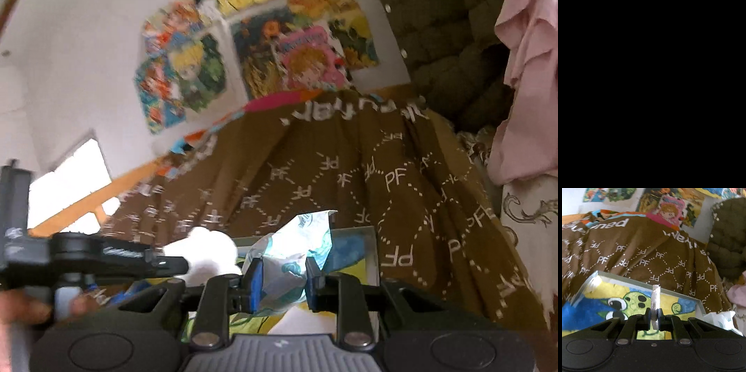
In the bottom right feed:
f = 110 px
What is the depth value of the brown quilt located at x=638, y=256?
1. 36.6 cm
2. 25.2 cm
1
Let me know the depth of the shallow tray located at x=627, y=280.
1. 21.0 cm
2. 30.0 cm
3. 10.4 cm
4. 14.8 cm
2
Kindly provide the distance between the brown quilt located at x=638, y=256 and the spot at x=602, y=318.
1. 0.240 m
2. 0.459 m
1
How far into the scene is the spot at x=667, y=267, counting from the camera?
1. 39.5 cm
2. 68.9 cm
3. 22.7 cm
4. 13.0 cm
1
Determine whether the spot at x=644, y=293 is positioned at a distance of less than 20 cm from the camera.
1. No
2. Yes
1
